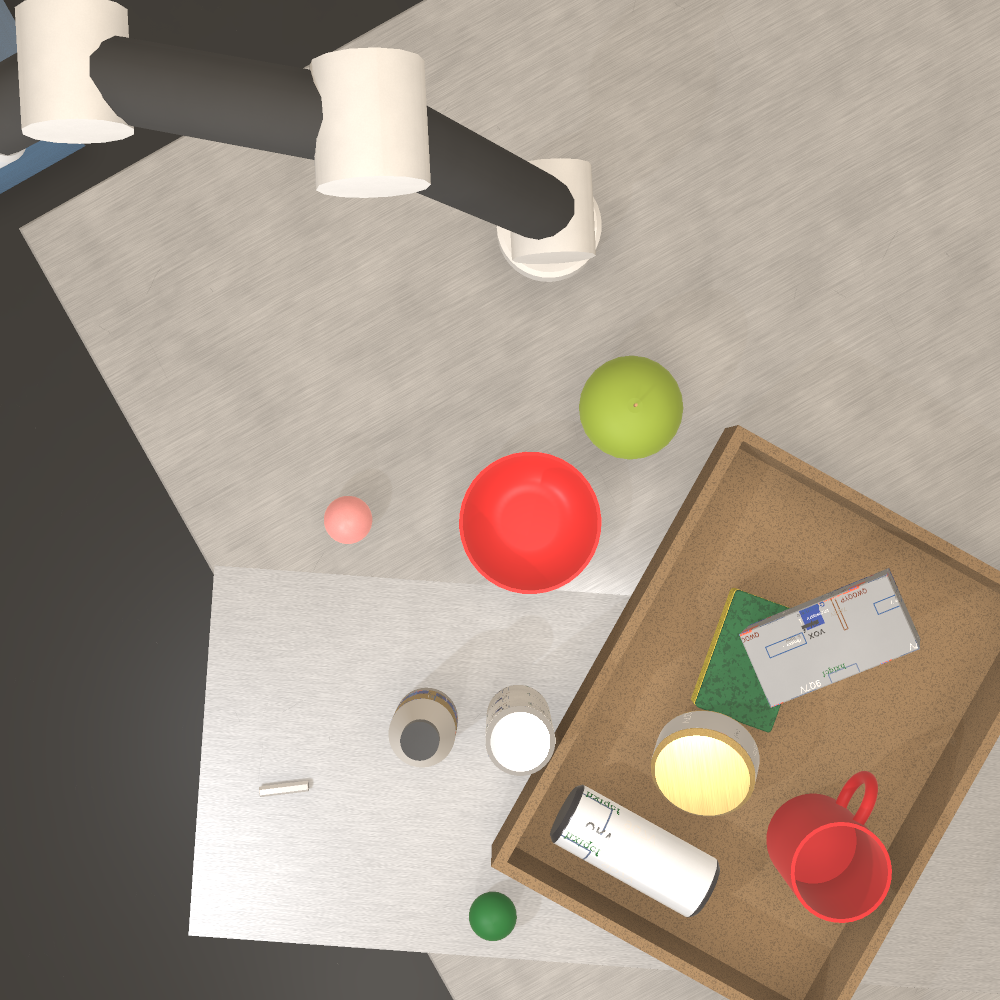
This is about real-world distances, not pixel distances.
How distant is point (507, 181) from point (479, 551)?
359 mm

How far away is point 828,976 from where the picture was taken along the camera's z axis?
1.305 m

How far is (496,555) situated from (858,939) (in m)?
0.427

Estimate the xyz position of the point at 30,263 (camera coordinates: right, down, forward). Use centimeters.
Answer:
(-60.5, -30.5, 205.2)

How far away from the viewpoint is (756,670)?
48.03 inches

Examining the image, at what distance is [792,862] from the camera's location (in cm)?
121.9

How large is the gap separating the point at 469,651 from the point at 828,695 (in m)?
0.302

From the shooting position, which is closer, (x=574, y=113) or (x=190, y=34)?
(x=574, y=113)

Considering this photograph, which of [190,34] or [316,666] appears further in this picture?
[190,34]

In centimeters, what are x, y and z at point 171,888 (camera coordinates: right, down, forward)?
(-42.5, 50.3, 206.1)

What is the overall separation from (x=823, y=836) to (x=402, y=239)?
0.609m

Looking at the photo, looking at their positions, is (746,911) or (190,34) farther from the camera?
(190,34)

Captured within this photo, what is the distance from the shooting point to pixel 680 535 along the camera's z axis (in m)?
1.256

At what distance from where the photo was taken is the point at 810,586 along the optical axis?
4.357ft

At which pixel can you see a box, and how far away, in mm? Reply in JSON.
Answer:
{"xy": [830, 638], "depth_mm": 1205}

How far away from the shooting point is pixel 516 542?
4.353 ft

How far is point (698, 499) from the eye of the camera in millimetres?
1255

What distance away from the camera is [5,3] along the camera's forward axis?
2048 mm
